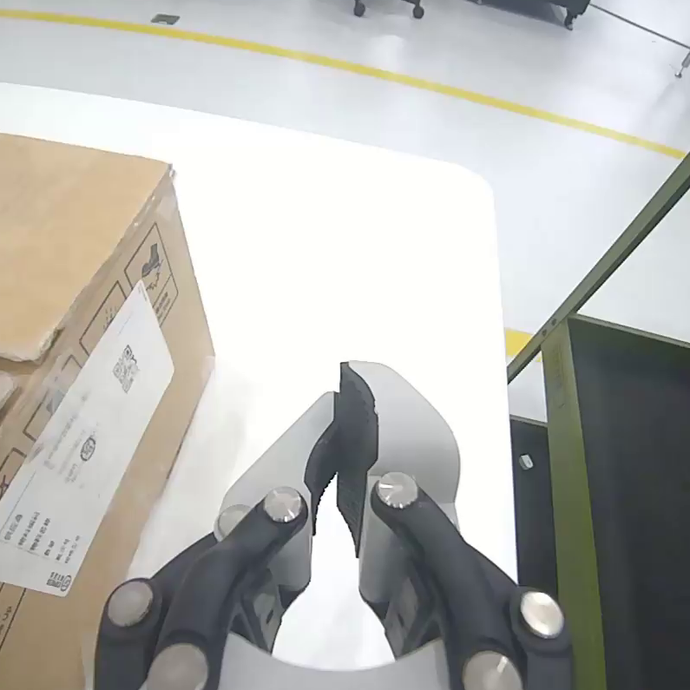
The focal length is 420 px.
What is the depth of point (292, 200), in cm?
43.8
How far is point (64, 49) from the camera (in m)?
1.674
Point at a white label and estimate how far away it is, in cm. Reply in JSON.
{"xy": [34, 542], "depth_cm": 15.9}
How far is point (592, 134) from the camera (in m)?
1.891
